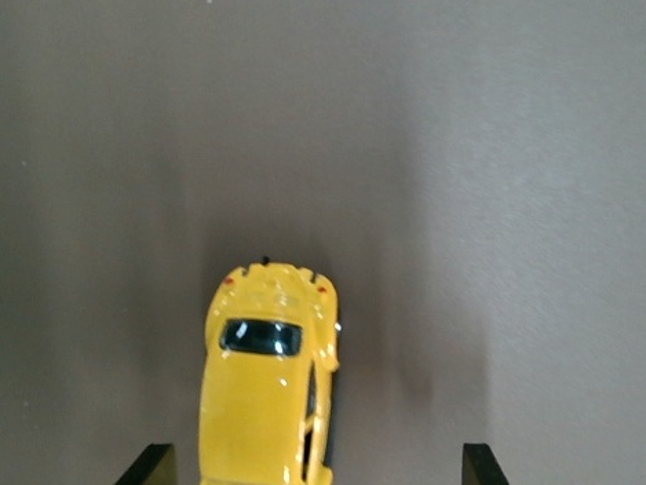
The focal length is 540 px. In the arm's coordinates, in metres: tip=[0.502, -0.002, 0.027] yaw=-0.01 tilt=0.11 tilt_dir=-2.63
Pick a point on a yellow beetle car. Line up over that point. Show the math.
Yellow beetle car: at (273, 316)
Going straight down, the gripper lands at: (328, 428)
Gap right in the image ≈ -0.015 m
Gap up in the image ≈ 0.041 m
Image right, in the arm's axes = (cos(yaw), sin(yaw)) = (cos(-0.01), sin(-0.01)) = (1.000, -0.010)
Image up, in the arm's axes = (-sin(yaw), cos(yaw)) = (0.010, 1.000)
Move = gap right · image right + gap up · image up = -0.015 · (1.000, -0.010) + 0.041 · (0.010, 1.000) = (-0.015, 0.041) m
Goal = tip + move = (0.502, -0.002) + (-0.015, 0.041) = (0.487, 0.039) m
Distance to move = √((-0.015)² + 0.041²) = 0.044 m
Lined up already (within 0.02 m)? 0.044 ≥ 0.02, so no
